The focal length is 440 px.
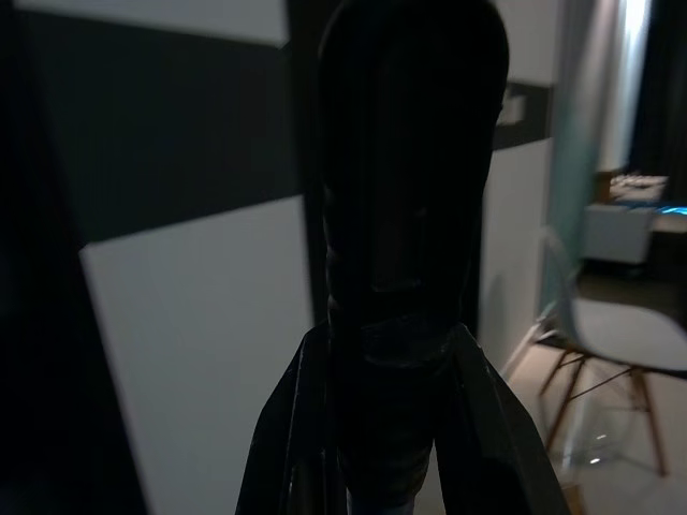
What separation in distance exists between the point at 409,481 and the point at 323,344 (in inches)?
1.29

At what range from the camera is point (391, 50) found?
60 mm

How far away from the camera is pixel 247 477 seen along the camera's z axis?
0.204 feet

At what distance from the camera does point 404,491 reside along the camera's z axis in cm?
8.8

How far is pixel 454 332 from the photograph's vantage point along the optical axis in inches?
2.97

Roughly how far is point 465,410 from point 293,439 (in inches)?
1.10

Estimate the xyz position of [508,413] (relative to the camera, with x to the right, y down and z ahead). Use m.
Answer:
(0.027, 0.026, 0.070)

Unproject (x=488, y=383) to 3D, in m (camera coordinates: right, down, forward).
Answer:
(0.025, 0.022, 0.074)

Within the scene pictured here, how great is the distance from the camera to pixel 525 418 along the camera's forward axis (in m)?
0.07

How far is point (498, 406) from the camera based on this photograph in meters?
0.07

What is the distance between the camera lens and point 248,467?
0.06 meters

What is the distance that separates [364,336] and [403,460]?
3.0 centimetres

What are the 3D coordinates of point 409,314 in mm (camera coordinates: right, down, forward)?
(10, 10, 68)

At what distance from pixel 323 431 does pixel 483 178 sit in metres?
0.04

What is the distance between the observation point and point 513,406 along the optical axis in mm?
72

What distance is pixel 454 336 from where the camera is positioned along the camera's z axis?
0.251ft
